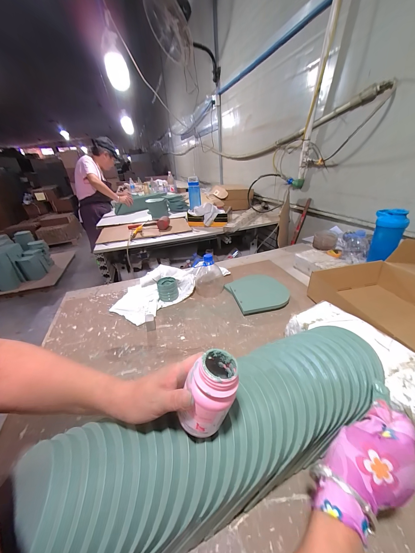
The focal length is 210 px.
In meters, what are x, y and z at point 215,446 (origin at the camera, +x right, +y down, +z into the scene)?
(0.009, 0.202, 0.246)

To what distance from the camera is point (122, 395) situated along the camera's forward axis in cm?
25.1

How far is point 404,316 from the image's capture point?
23.05 inches

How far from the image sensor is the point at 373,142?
91.6cm

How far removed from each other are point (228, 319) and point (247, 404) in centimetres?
33.1

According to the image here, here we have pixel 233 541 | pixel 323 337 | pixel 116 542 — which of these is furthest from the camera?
pixel 323 337

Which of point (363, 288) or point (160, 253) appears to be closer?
point (363, 288)

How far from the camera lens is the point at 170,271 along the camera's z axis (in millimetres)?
777

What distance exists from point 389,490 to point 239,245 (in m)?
1.95

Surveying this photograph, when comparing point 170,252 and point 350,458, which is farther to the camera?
point 170,252

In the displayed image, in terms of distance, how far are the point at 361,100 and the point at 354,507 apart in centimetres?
128.3

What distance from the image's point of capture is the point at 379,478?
0.21 metres

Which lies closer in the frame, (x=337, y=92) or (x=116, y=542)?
(x=116, y=542)

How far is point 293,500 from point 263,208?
1849 mm

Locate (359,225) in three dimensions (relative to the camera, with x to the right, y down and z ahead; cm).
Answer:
(76.6, -25.7, 104.4)

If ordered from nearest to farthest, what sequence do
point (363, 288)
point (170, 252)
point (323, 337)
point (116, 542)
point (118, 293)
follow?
point (116, 542)
point (323, 337)
point (363, 288)
point (118, 293)
point (170, 252)

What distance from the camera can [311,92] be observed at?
1199 mm

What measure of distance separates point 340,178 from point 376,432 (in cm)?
121.9

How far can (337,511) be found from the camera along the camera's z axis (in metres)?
0.20

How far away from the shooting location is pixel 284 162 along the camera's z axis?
54.99 inches

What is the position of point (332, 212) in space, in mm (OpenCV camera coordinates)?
(750, -384, 1244)

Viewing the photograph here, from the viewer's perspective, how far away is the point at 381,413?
25.7 cm

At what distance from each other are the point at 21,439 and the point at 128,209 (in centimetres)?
224.6
